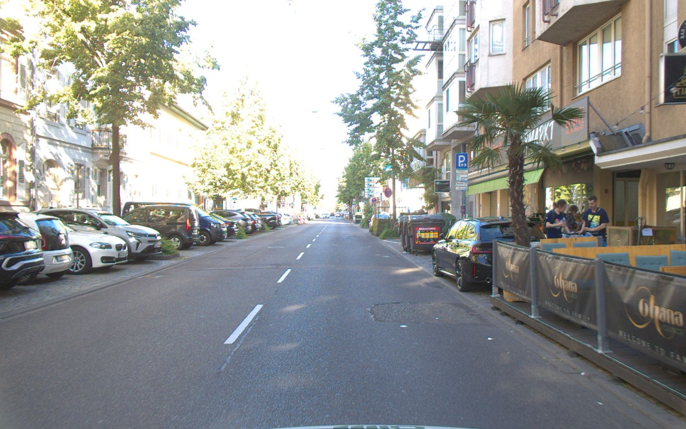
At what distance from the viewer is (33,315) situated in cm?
922

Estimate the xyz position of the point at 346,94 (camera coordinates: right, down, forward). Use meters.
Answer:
(-0.14, -6.88, 35.80)

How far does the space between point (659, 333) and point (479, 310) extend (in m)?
4.90

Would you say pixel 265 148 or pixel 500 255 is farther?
pixel 265 148

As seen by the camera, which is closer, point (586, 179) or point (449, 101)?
point (586, 179)

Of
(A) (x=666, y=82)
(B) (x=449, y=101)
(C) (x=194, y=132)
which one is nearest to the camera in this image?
(A) (x=666, y=82)

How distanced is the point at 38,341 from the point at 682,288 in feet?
23.2

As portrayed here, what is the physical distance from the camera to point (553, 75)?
784 inches

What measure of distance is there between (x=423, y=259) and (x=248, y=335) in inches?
505

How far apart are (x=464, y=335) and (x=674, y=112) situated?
27.9ft

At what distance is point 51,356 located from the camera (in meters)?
6.36

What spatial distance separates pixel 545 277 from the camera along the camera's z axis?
7.52 meters

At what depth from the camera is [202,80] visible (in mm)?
21256

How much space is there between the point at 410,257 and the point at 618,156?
913 cm

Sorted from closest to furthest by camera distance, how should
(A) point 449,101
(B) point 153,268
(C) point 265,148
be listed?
(B) point 153,268
(A) point 449,101
(C) point 265,148

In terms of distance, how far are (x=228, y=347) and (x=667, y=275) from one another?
4.62 meters

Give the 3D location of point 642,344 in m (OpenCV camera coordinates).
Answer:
(2.62, 1.13, 5.13)

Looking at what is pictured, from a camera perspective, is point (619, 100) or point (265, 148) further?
point (265, 148)

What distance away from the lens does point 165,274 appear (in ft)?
50.3

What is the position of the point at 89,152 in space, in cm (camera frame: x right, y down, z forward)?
(-1280, -274, 2844)

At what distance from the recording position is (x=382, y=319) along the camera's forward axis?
28.4 feet

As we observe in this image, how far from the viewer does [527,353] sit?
21.8ft

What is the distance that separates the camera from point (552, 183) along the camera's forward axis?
802 inches
